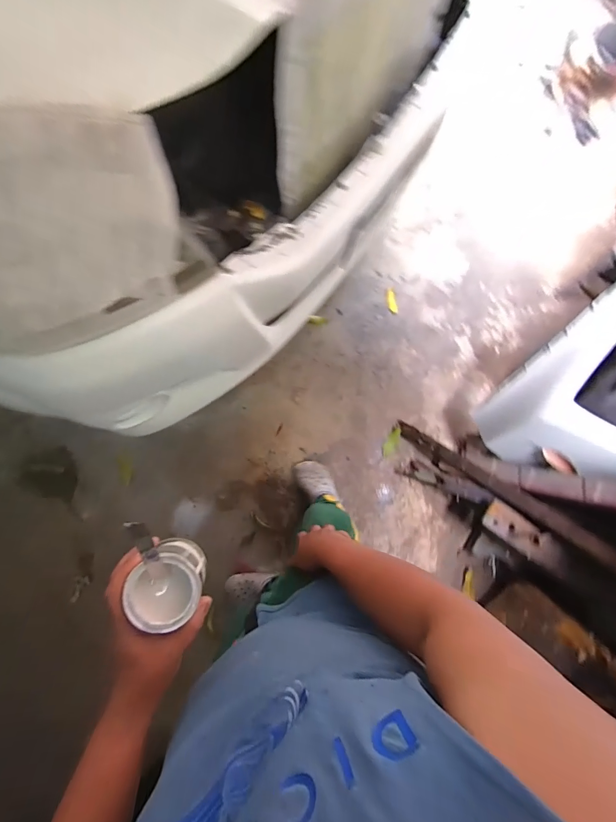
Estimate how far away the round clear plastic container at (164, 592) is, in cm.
40.2
